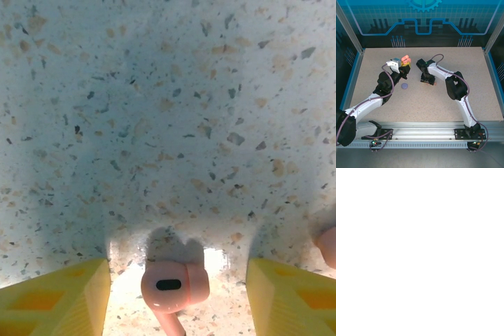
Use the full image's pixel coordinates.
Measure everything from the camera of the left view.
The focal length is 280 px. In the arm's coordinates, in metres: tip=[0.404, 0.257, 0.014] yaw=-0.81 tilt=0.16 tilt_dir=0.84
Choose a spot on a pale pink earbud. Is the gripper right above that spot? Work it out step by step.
Pale pink earbud: pixel (174, 285)
Spot straight below the gripper: (178, 272)
Offset right in the picture ≈ -0.002 m
Offset up in the picture ≈ 0.004 m
Picture right, in the arm's axes = (cos(yaw), sin(yaw)) = (cos(-0.81), sin(-0.81)) = (0.689, -0.724)
Picture up, in the arm's axes = (-sin(yaw), cos(yaw)) = (0.724, 0.689)
Move = offset right * picture right + offset up * picture up = -0.002 * (0.689, -0.724) + 0.004 * (0.724, 0.689) = (0.002, 0.004) m
Target = tip + move = (0.404, 0.257) + (0.002, 0.004) = (0.406, 0.261) m
Length of the move = sqrt(0.002^2 + 0.004^2) = 0.004 m
Lined up (within 0.02 m)? 0.004 < 0.02, so yes
